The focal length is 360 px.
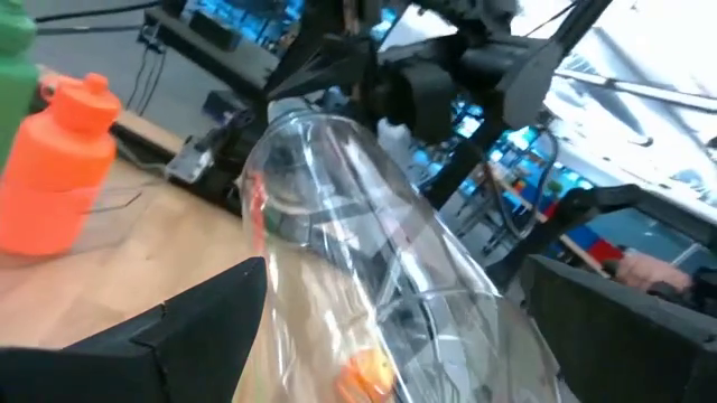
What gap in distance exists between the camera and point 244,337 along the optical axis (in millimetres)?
92

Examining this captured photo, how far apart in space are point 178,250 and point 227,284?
47.4 centimetres

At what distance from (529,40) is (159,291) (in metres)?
0.468

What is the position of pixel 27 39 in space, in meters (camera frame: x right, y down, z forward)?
(-0.330, -0.164, 0.356)

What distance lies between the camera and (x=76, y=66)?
91.47 inches

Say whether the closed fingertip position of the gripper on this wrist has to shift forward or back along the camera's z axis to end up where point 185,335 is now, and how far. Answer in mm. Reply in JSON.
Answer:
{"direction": "back", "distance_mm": 43}

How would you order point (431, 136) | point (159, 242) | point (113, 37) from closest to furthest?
point (431, 136)
point (159, 242)
point (113, 37)

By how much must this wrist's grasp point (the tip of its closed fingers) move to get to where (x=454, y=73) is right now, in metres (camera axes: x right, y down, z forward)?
(0.074, -0.139, 0.220)

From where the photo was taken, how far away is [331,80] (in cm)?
29.0

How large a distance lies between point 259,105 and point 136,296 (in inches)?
13.85

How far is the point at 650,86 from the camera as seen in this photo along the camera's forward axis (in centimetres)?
374.7

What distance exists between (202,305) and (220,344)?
0.038 ft

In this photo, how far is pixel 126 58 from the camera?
2.866 metres

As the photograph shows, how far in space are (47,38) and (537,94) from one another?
3.217 m

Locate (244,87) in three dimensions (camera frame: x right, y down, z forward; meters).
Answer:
(-0.300, -0.302, 0.929)

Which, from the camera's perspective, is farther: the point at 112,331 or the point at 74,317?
the point at 74,317

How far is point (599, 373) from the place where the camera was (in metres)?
0.078

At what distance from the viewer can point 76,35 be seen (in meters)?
2.664

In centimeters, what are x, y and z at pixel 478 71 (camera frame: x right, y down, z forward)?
(9.9, -11.4, 30.5)

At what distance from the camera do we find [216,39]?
960 mm

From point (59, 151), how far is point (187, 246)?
226 mm

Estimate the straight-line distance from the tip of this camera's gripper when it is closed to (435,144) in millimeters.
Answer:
214

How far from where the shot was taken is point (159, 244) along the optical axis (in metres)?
0.488

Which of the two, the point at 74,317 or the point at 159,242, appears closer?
the point at 74,317

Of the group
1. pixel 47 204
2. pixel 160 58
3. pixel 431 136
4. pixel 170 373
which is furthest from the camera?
pixel 160 58

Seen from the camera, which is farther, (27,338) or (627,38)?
(627,38)

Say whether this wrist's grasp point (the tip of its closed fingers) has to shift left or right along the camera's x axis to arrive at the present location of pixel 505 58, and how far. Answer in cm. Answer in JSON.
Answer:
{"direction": "right", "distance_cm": 10.6}
